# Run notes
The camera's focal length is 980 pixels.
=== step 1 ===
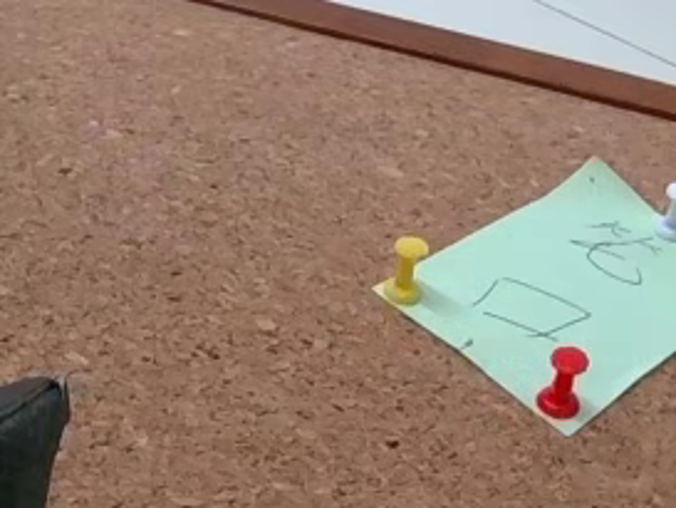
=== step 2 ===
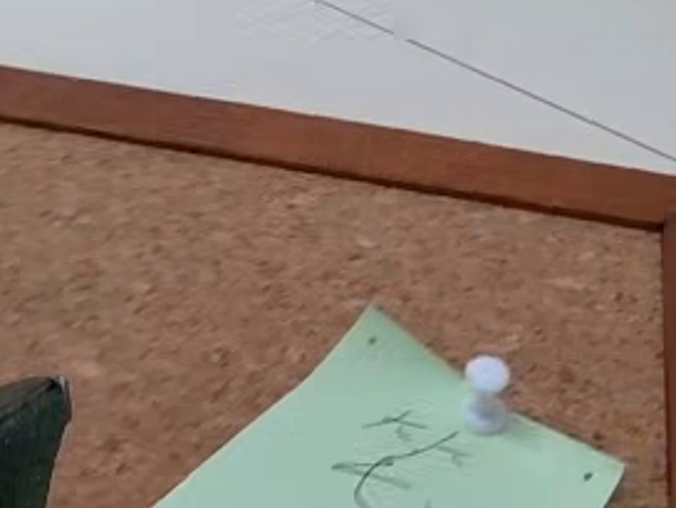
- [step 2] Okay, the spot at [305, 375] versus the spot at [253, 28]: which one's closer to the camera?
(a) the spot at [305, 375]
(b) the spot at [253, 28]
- (a)
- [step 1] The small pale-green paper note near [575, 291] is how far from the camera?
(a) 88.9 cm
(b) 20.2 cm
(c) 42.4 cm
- (b)
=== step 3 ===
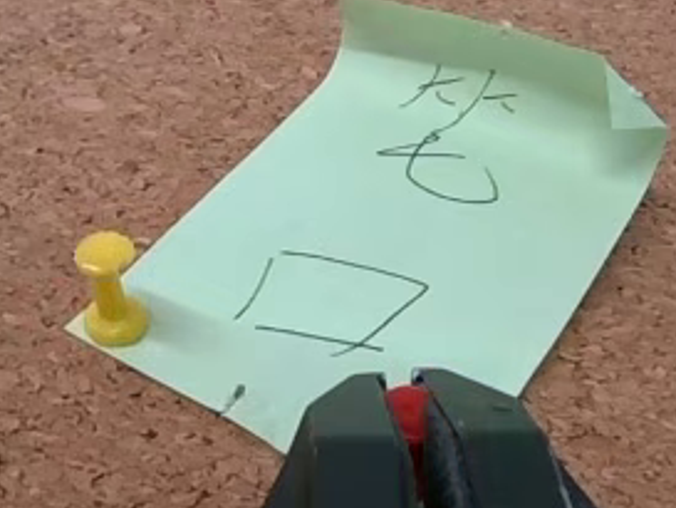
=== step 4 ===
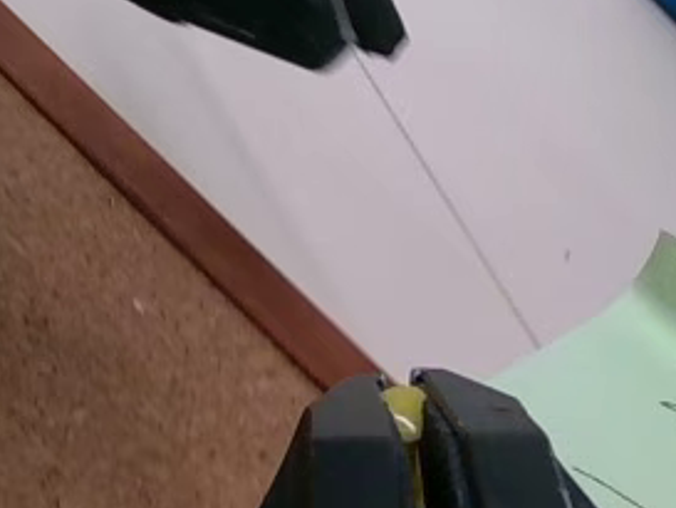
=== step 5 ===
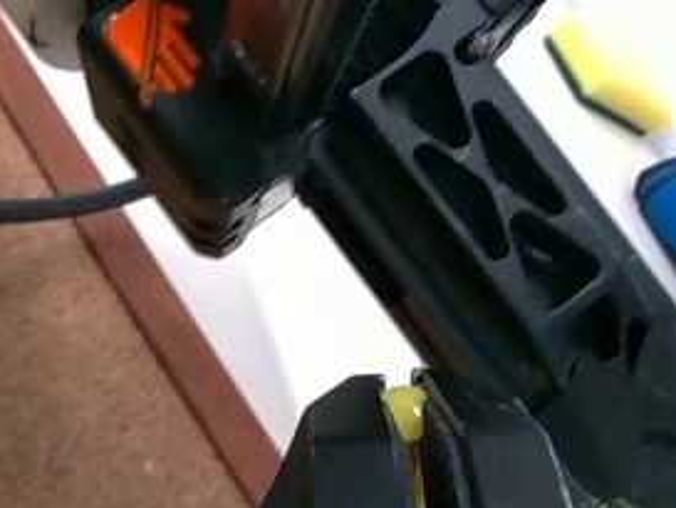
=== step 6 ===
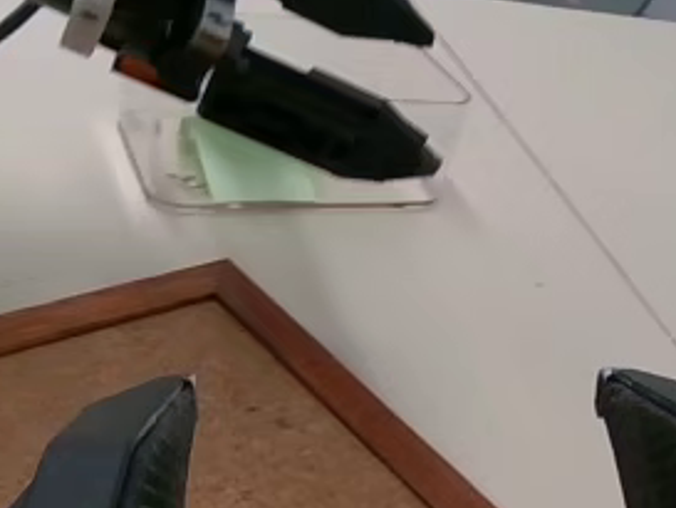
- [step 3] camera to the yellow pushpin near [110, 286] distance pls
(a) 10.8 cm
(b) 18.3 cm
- (a)
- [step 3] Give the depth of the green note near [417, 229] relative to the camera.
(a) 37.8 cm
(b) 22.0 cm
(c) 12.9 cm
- (c)
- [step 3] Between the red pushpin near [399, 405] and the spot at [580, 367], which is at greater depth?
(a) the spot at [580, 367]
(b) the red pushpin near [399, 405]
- (a)
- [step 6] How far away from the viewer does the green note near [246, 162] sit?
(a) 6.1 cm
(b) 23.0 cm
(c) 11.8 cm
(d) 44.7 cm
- (d)
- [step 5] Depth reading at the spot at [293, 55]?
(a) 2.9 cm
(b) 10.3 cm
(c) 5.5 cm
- (b)
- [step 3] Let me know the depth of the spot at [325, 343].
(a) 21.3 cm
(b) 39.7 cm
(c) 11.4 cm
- (c)
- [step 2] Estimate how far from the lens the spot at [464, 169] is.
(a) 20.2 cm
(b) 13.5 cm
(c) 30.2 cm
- (a)
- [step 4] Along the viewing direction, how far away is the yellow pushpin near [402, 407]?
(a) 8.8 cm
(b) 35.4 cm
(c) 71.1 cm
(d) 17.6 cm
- (a)
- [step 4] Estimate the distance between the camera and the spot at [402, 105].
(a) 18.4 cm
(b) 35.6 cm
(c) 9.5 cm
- (b)
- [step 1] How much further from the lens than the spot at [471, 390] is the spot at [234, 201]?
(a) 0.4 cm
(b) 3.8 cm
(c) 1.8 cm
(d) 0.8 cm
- (b)
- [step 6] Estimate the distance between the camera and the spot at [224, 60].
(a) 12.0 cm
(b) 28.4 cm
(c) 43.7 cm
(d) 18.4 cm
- (b)
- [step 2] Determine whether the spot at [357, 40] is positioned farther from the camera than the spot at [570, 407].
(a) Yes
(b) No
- (a)
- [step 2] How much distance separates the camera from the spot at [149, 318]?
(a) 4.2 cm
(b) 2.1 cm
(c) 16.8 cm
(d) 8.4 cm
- (c)
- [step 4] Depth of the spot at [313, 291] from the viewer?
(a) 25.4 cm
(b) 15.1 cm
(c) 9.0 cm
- (a)
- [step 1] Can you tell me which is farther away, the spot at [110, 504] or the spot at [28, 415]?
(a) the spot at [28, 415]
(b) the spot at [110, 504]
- (b)
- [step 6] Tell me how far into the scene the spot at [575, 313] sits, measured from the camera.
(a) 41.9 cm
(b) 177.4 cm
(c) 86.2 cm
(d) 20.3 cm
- (a)
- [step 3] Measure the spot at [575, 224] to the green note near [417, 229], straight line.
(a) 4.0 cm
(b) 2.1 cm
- (b)
